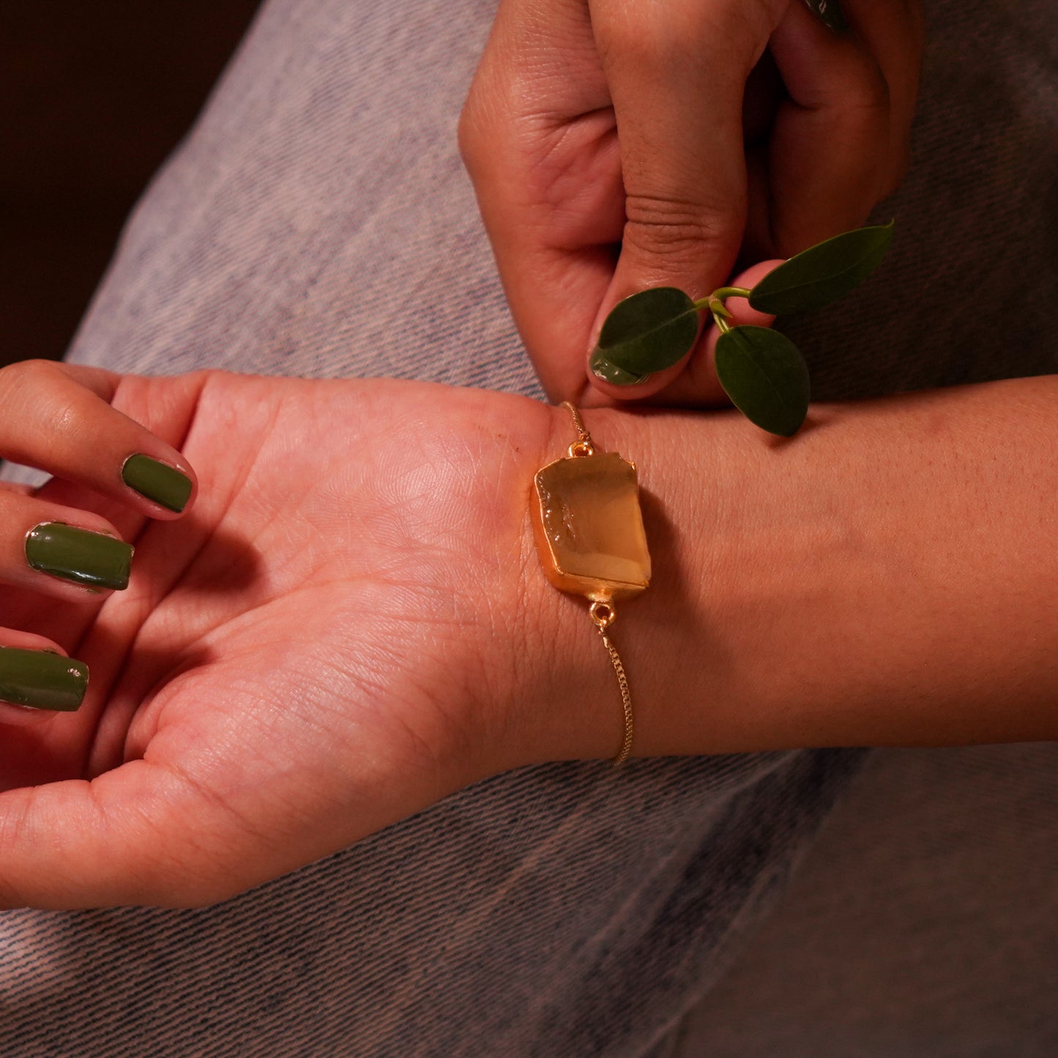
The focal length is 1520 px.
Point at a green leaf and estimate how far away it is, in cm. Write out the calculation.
Pixel: (822, 272)
Edges: (753, 307), (892, 235)
Apparent size = √((892 - 753)² + (307 - 235)²) = 157 px
Physical size ≈ 2.3 cm
Distance from the camera = focal length · physical size / apparent size = 1520 · 2.3 / 157 = 22.3 cm
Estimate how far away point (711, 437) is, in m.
0.251
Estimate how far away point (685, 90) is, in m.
0.222
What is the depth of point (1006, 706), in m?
0.240
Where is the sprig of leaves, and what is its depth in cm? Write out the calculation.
Pixel: (745, 348)
Edges: (592, 361), (891, 240)
Apparent size = √((891 - 592)² + (361 - 240)²) = 323 px
Physical size ≈ 4.9 cm
Distance from the camera = focal length · physical size / apparent size = 1520 · 4.9 / 323 = 23.1 cm
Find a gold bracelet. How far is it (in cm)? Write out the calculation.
Pixel: (594, 537)
Edges: (566, 401), (627, 756)
Apparent size = √((627 - 566)² + (756 - 401)²) = 360 px
Physical size ≈ 5.5 cm
Distance from the camera = focal length · physical size / apparent size = 1520 · 5.5 / 360 = 23.2 cm
